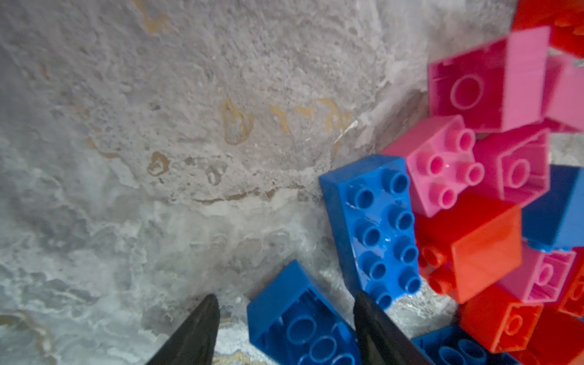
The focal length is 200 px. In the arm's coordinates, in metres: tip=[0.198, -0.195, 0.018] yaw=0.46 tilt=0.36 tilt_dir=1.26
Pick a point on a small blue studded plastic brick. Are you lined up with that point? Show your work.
Small blue studded plastic brick: at (299, 331)
Spot straight below the gripper: (284, 306)
Error right in the image: about 0.004 m
Error up in the image: about -0.004 m
Image right, in the arm's axes = (cos(yaw), sin(yaw)) = (cos(0.46), sin(0.46)) = (0.896, 0.444)
Image up, in the arm's axes = (-sin(yaw), cos(yaw)) = (-0.444, 0.896)
Move = error right * image right + error up * image up = 0.004 * (0.896, 0.444) + (-0.004) * (-0.444, 0.896) = (0.005, -0.002) m
New position = tip + move = (0.198, -0.195) + (0.005, -0.002) = (0.203, -0.197) m
Length of the move = sqrt(0.005^2 + (-0.002)^2) = 0.005 m
Lined up (within 0.02 m)? 0.005 < 0.02, so yes
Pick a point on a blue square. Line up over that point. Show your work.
Blue square: at (447, 346)
Spot straight below the gripper: (284, 306)
Error right in the image: about 0.112 m
Error up in the image: about -0.055 m
Image right, in the arm's axes = (cos(yaw), sin(yaw)) = (cos(0.46), sin(0.46)) = (0.896, 0.444)
Image up, in the arm's axes = (-sin(yaw), cos(yaw)) = (-0.444, 0.896)
Move = error right * image right + error up * image up = 0.112 * (0.896, 0.444) + (-0.055) * (-0.444, 0.896) = (0.125, 0.000) m
New position = tip + move = (0.198, -0.195) + (0.125, 0.000) = (0.323, -0.195) m
Length of the move = sqrt(0.125^2 + 0.000^2) = 0.125 m
Lined up already (within 0.02 m)? 0.125 >= 0.02, so no
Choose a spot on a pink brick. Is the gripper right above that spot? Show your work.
Pink brick: at (485, 84)
Spot straight below the gripper: (284, 306)
Error right in the image: about 0.081 m
Error up in the image: about 0.091 m
Image right, in the arm's axes = (cos(yaw), sin(yaw)) = (cos(0.46), sin(0.46)) = (0.896, 0.444)
Image up, in the arm's axes = (-sin(yaw), cos(yaw)) = (-0.444, 0.896)
Move = error right * image right + error up * image up = 0.081 * (0.896, 0.444) + 0.091 * (-0.444, 0.896) = (0.032, 0.117) m
New position = tip + move = (0.198, -0.195) + (0.032, 0.117) = (0.230, -0.078) m
Length of the move = sqrt(0.032^2 + 0.117^2) = 0.121 m
Lined up (within 0.02 m)? 0.121 >= 0.02, so no
